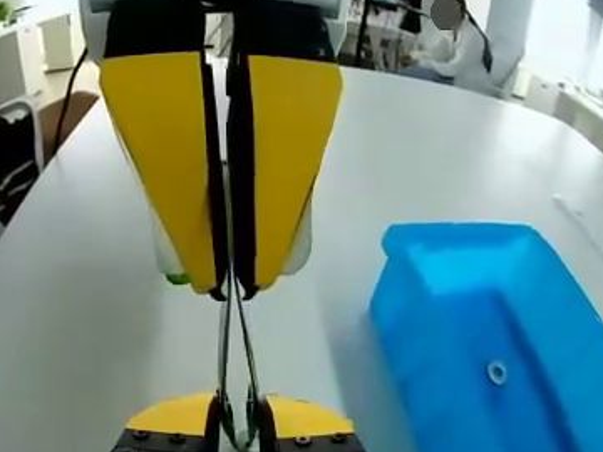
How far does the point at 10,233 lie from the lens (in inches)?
7.44

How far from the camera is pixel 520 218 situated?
1.019ft

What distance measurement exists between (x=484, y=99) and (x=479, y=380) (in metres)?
0.769

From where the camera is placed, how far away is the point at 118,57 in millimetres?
59

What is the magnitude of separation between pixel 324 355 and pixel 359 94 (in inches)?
17.89

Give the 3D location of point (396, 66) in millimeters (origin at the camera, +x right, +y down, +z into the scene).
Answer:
(622, -991, 2017)

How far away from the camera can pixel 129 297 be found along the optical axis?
0.566ft

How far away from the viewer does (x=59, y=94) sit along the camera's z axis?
7.618 feet

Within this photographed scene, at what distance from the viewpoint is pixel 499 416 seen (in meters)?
0.146

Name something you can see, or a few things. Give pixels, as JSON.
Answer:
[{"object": "tweezers", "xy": [237, 349]}]

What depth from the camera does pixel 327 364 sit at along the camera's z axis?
0.164 meters

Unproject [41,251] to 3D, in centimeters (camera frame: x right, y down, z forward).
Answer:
(-16.6, 1.6, 18.3)

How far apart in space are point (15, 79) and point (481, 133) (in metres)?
3.316

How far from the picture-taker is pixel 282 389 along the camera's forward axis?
14.9cm

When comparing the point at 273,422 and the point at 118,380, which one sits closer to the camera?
the point at 273,422

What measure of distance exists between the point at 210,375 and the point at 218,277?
0.108m

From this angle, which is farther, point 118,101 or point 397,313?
point 397,313

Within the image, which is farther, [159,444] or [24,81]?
[24,81]
